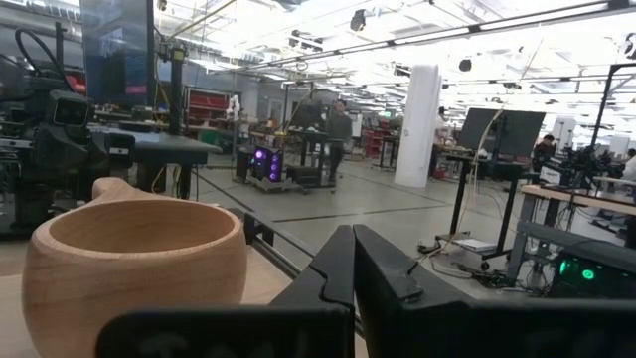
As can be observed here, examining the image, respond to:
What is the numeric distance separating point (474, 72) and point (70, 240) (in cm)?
569.7

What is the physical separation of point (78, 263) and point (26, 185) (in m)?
0.65

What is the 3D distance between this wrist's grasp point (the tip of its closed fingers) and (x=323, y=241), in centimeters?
289.0

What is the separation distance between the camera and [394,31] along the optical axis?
4894mm

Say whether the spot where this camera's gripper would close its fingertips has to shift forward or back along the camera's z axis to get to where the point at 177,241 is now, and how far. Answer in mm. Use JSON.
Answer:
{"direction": "forward", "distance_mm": 81}

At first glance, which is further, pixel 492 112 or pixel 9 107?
pixel 492 112

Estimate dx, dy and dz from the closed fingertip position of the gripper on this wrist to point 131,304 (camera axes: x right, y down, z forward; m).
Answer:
(-0.079, 0.027, 0.007)

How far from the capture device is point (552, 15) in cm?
366.2

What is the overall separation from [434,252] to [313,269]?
310.2cm

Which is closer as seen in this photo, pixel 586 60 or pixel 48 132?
pixel 48 132

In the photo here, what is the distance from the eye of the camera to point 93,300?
0.371ft

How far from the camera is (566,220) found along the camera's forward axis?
8.232 ft

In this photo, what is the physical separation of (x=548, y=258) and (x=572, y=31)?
11.133 ft

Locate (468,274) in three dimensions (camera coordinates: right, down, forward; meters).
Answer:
(1.207, 0.765, 2.578)

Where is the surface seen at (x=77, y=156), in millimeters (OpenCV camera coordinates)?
(-361, -35, 474)

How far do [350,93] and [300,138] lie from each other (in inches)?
60.17

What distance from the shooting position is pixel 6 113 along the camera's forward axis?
0.51 metres

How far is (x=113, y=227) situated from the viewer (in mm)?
174

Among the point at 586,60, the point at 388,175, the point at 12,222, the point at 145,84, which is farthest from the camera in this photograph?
the point at 388,175

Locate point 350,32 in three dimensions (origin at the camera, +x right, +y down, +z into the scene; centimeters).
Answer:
(48.4, -228.2, 494.9)

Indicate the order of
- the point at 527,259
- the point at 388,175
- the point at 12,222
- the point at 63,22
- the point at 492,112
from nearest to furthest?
the point at 12,222 → the point at 527,259 → the point at 492,112 → the point at 63,22 → the point at 388,175

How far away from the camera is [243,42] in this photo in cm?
509.1

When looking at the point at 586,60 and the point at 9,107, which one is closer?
the point at 9,107

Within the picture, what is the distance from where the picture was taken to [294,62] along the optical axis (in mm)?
5275

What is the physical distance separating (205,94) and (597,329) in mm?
5886

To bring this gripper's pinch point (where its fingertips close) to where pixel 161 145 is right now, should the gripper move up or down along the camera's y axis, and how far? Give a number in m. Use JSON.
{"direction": "up", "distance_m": 0.128}

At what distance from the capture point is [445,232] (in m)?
3.53
